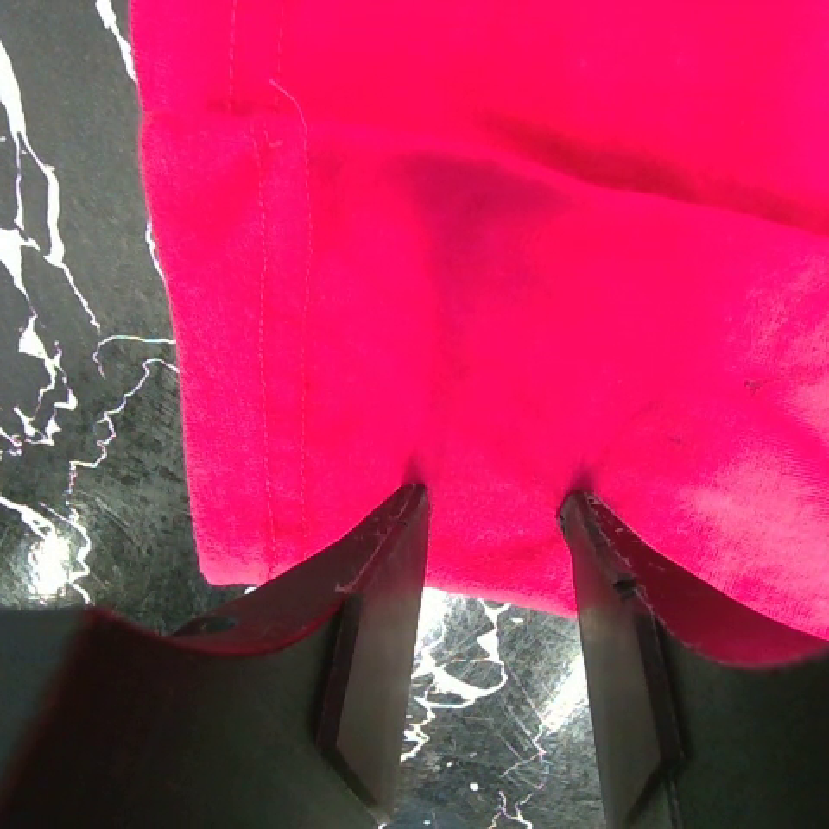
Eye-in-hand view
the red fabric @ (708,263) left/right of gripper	right
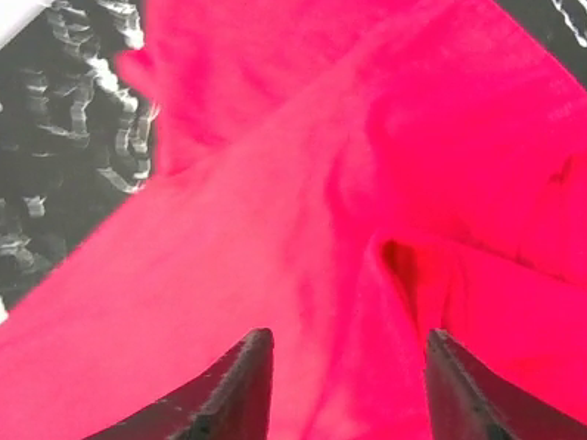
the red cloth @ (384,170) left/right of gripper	right
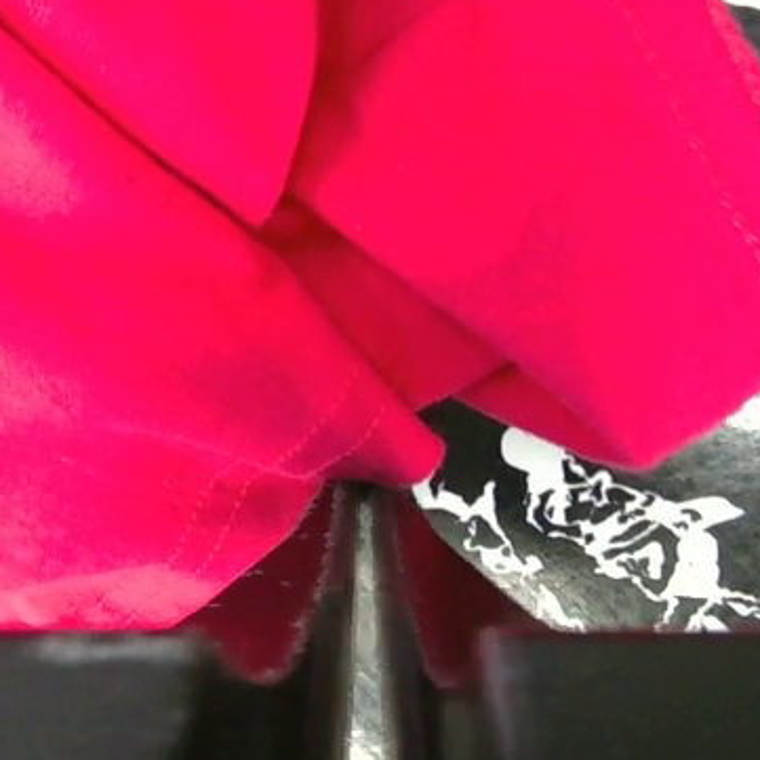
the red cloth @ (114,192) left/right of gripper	left
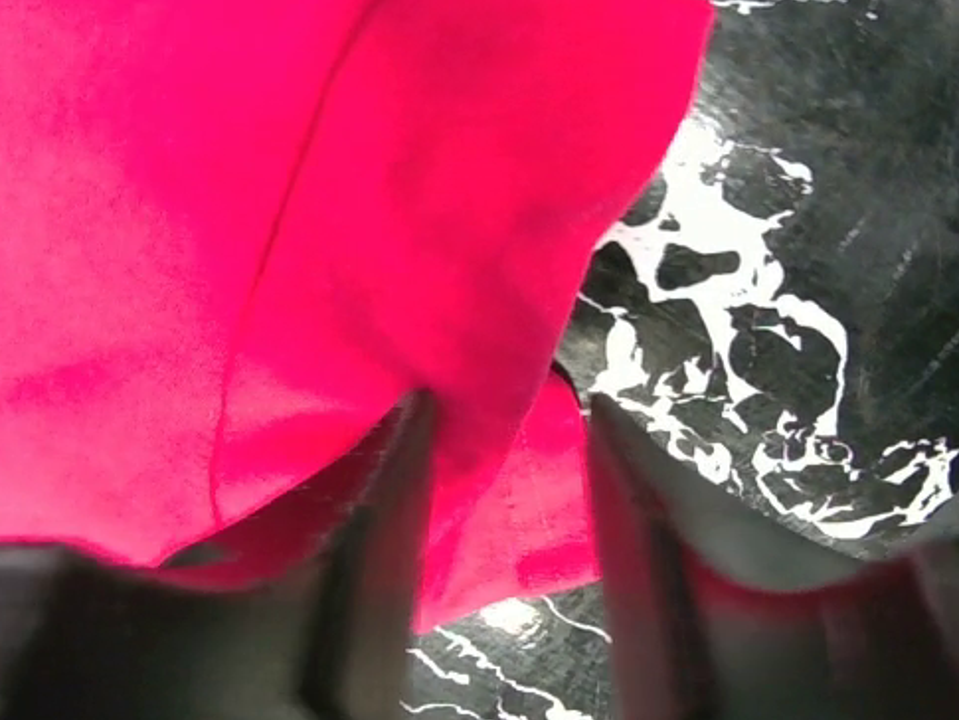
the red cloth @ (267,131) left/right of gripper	left
